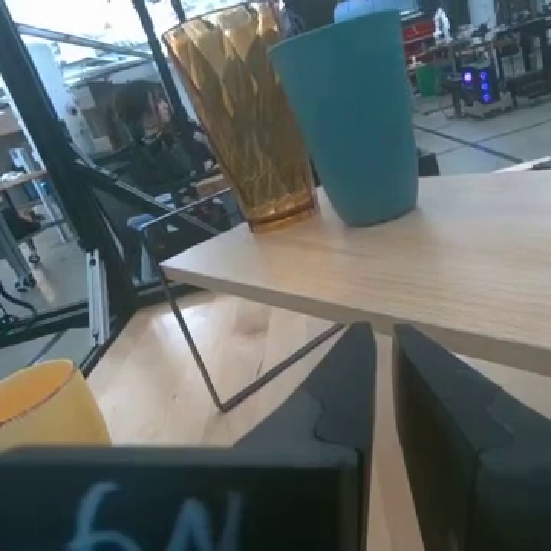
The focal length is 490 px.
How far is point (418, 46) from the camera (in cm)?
418.0
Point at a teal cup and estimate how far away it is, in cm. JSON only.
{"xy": [339, 63], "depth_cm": 28.8}
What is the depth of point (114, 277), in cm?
65.9
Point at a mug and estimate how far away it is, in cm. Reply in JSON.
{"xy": [35, 410], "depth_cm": 30.8}
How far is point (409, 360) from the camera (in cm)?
8.6
